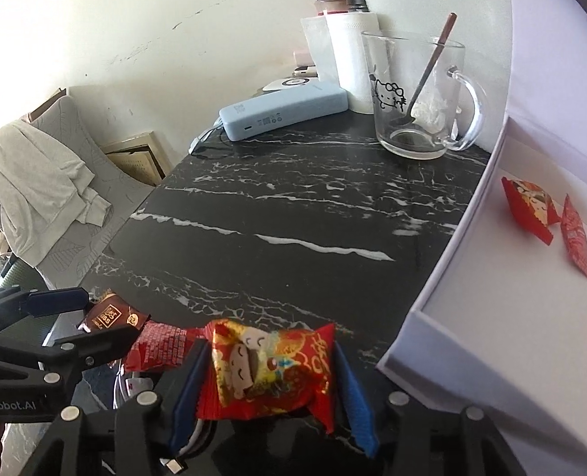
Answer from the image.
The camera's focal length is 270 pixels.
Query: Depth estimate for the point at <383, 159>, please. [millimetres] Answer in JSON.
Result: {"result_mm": 230}
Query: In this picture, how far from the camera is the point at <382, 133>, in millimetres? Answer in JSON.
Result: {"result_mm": 229}
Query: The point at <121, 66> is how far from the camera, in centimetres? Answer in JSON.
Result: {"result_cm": 54.4}
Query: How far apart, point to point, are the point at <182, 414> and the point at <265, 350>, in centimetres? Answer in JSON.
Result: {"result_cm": 4.0}
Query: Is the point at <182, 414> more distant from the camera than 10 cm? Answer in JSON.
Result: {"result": false}
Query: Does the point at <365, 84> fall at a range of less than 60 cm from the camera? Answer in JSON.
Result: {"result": true}
